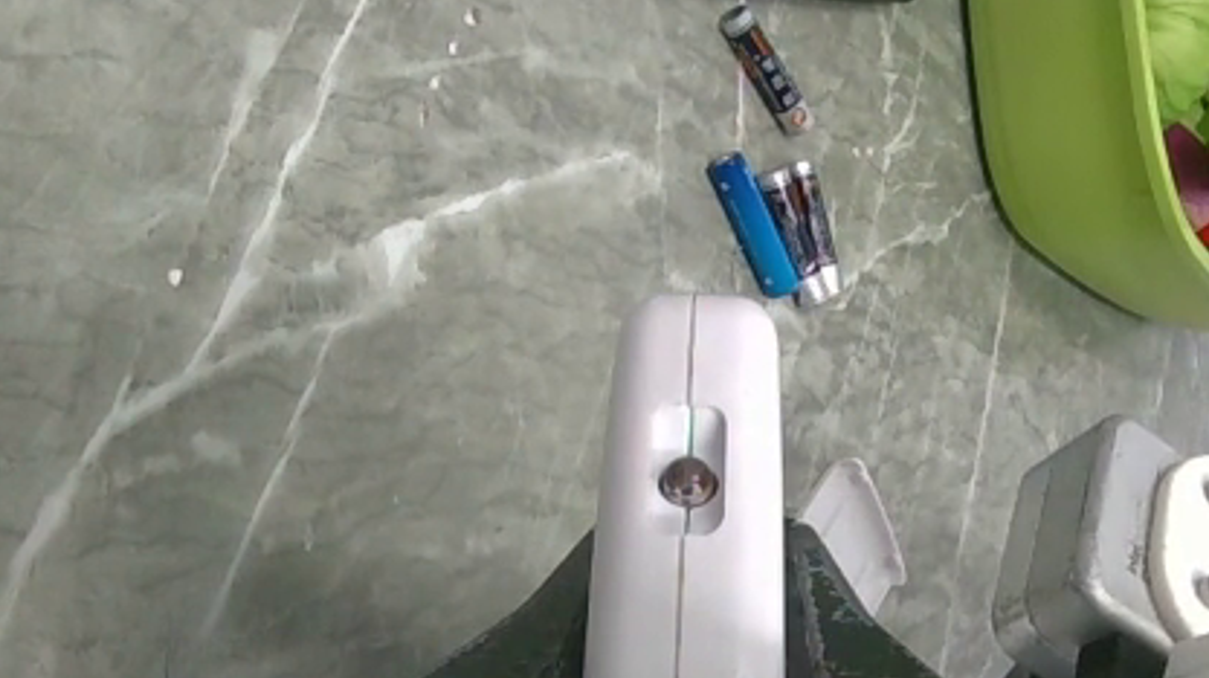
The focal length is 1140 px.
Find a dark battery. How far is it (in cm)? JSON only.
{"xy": [752, 47], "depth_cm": 33.3}
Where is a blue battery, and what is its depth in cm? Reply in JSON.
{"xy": [734, 183], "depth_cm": 31.6}
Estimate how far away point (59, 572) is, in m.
0.168
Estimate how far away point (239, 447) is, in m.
0.193
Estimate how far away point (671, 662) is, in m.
0.092
